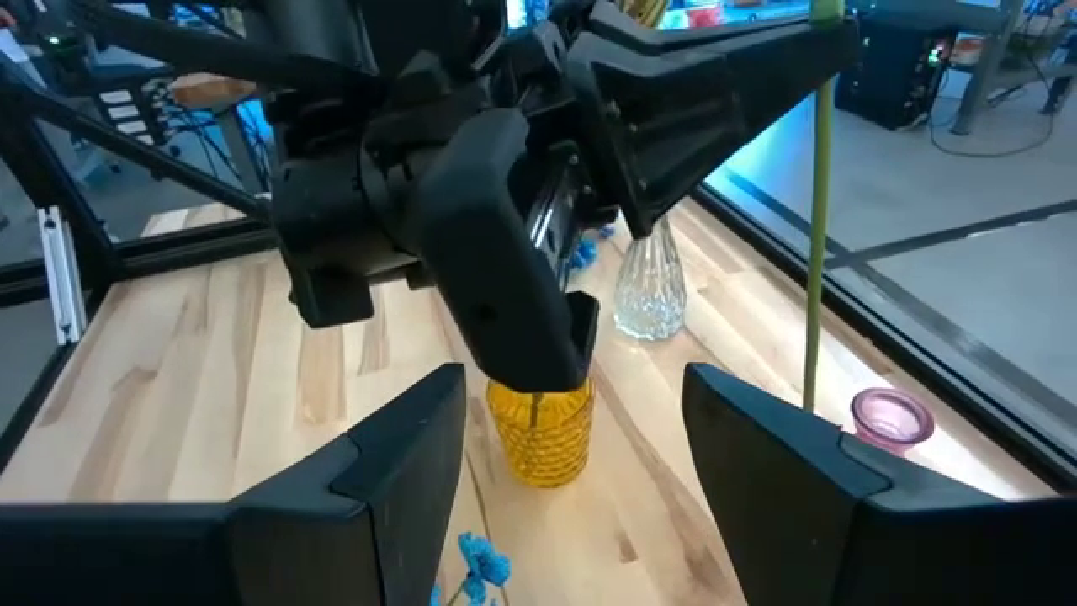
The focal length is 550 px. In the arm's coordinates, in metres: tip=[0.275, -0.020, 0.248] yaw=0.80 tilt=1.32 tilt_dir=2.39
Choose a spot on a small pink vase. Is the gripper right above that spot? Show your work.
Small pink vase: pixel (887, 418)
Going straight down, the gripper lands: below the picture
Error right in the picture ≈ 0.159 m
Error up in the picture ≈ 0.118 m
Picture right, in the arm's axes = (cos(yaw), sin(yaw)) = (cos(0.80), sin(0.80)) = (0.697, 0.717)
Picture up, in the arm's axes = (-sin(yaw), cos(yaw)) = (-0.717, 0.697)
Move = error right × picture right + error up × picture up = 0.159 × (0.697, 0.717) + 0.118 × (-0.717, 0.697) = (0.026, 0.196) m
Goal = tip + move = (0.275, -0.020) + (0.026, 0.196) = (0.301, 0.176) m
Distance to move = √(0.026² + 0.196²) = 0.198 m
Lined up (within 0.02 m)? 0.198 ≥ 0.02, so no
